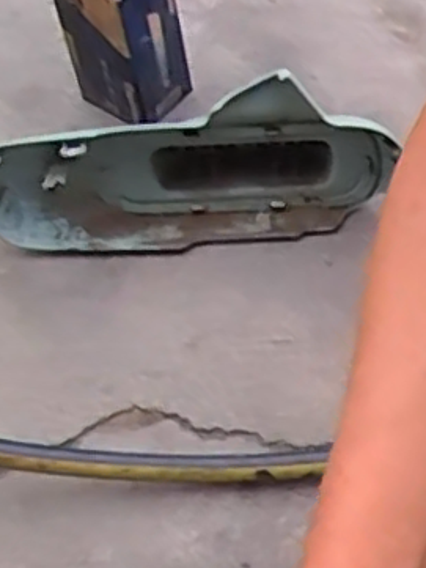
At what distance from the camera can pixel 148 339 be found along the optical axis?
1.917ft

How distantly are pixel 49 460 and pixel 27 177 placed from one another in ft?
0.692

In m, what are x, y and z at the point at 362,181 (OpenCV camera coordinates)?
(0.104, -0.071, 0.617)

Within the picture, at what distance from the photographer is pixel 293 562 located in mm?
492

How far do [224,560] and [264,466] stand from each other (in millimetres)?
55

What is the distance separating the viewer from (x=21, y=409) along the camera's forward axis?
1.836 feet

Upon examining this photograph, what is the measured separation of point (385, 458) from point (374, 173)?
1.042ft

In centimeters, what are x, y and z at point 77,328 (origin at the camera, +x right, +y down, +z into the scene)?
(-8.9, 2.9, 59.6)

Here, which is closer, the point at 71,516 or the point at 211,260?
the point at 71,516

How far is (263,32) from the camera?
744 millimetres

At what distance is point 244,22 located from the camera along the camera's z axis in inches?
29.68

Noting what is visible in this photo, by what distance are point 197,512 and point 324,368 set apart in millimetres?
118

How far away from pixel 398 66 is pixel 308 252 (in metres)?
0.205

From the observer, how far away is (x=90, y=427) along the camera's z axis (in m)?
0.554

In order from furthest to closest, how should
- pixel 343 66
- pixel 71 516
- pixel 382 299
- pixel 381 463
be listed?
pixel 343 66 > pixel 71 516 > pixel 382 299 > pixel 381 463

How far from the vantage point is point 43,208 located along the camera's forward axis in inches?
25.25

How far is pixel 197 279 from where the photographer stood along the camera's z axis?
60.9 cm

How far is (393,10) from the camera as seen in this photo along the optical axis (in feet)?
2.488

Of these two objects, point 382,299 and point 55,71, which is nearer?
point 382,299

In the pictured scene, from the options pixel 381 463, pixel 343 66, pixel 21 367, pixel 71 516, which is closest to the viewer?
pixel 381 463

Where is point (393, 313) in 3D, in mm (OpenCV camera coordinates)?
(73, 12, 355)

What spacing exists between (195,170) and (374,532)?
0.374 metres
